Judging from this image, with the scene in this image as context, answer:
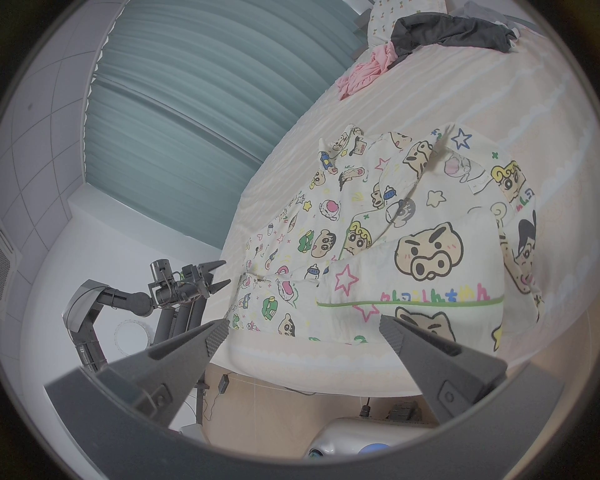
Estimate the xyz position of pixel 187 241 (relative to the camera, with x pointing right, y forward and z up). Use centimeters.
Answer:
(-171.3, 216.8, -2.5)

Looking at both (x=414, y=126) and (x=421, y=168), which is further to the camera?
(x=414, y=126)

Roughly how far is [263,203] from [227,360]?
0.593m

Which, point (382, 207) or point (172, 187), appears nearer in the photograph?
point (382, 207)

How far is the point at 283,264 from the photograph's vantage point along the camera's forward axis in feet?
1.080

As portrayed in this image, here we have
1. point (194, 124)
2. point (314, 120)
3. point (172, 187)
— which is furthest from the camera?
point (172, 187)

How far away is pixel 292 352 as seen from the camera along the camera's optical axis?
20.9 cm

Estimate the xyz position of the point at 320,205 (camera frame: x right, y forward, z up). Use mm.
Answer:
(41, 311, 68)

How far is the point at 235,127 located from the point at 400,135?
157.3 cm

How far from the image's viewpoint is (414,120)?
196 millimetres

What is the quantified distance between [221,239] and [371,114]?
2463 mm

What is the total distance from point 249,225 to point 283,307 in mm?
534

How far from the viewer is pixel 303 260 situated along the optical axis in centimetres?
29.0

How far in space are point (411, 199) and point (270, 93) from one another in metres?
1.545

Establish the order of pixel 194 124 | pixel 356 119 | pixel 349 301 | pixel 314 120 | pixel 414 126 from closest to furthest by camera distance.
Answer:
pixel 349 301, pixel 414 126, pixel 356 119, pixel 314 120, pixel 194 124

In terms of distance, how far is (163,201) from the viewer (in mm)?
1697

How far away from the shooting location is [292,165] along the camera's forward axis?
0.612 meters

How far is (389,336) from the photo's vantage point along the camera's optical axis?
7.8 cm

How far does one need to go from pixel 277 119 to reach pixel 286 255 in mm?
1452

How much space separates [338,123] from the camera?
43.6cm

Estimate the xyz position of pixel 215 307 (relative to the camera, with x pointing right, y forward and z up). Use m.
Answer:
(-0.385, 0.652, -0.307)

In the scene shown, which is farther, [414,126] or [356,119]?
[356,119]

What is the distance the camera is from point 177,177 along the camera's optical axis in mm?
1511
